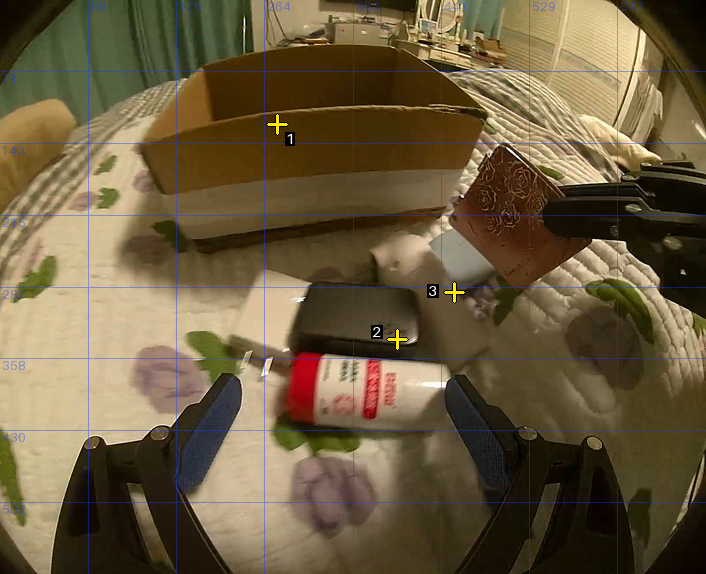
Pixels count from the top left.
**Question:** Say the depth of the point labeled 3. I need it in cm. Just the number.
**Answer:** 16.6

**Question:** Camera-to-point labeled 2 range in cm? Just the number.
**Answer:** 13.6

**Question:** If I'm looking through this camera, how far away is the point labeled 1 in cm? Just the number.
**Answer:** 11.6

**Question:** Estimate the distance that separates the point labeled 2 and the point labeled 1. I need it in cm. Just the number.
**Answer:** 12.8

